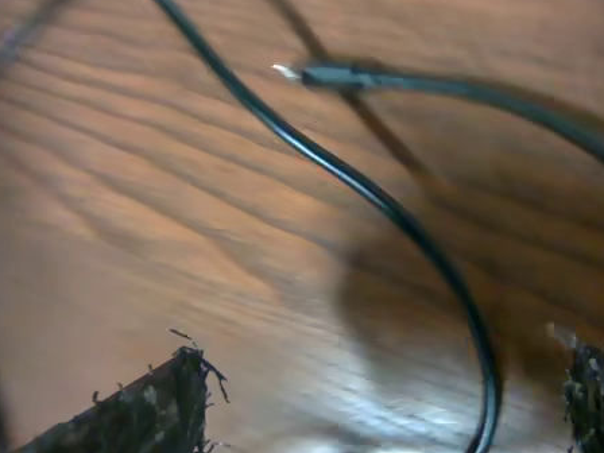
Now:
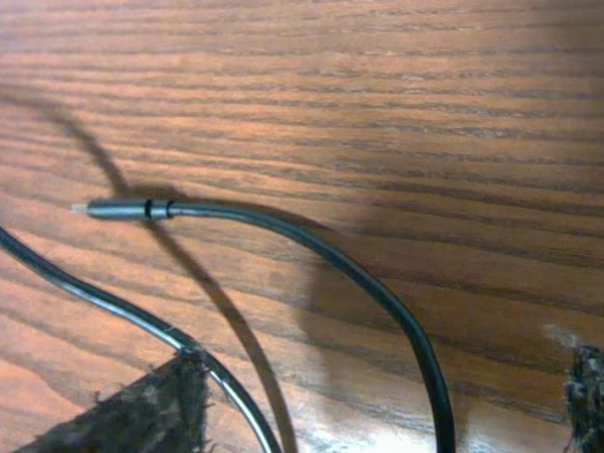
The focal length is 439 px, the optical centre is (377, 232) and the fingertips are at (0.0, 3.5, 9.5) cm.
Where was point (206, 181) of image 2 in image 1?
[425, 57]
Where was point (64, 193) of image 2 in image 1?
[255, 58]
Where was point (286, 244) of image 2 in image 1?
[517, 134]
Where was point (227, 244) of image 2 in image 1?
[444, 129]
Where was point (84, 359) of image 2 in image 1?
[267, 233]
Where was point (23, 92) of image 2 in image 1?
out of view
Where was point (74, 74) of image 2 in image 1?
out of view
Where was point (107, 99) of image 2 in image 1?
out of view
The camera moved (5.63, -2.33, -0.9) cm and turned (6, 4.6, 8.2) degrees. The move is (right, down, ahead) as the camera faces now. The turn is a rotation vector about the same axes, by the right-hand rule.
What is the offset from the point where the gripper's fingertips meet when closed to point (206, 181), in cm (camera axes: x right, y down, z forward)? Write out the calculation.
In image 1: (425, 57)
Lens distortion: small
With the camera's turn undone = (425, 57) rotated by (-6, -4.6, -8.2) degrees = (367, 106)
Disparity in x = 367 - 206 = 161 px
Pixels from centre = 367 - 377 = -10 px
Depth = (focal length * move right - pixels from centre * move ahead) / disparity = (439 * 5.63 - (-10) * (-0.9)) / 161 = (2471.57 - 9) / 161 = 2462.57 / 161 = 15.3 cm
Right of the camera = (x - centre x) * depth / focal length = (206 - 377) * 15.3 / 439 = -6.0 cm
Down from the camera = (y - centre y) * depth / focal length = (181 - 232) * 15.3 / 439 = -1.8 cm
Offset = (right, down, depth) - fingertips = (-6.0, -1.8, 15.3) - (0.0, 3.5, 9.5) = (-6.0, -5.3, 5.8) cm
Between the fingers? no
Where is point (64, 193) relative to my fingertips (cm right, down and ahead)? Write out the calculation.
In image 1: (255, 58)
Lens distortion: small
With the camera's turn undone = (255, 58) rotated by (-6, -4.6, -8.2) degrees = (200, 126)
Disparity in x = 200 - 64 = 136 px
Pixels from centre = 200 - 377 = -177 px
Depth = (focal length * move right - pixels from centre * move ahead) / disparity = (439 * 5.63 - (-177) * (-0.9)) / 136 = (2471.57 - 159.3) / 136 = 2312.27 / 136 = 17.0 cm
Right of the camera ~ -12.3 cm
Down from the camera ~ -1.5 cm
Offset = (right, down, depth) - fingertips = (-12.3, -1.5, 17.0) - (0.0, 3.5, 9.5) = (-12.3, -5.0, 7.5) cm
Between the fingers? no
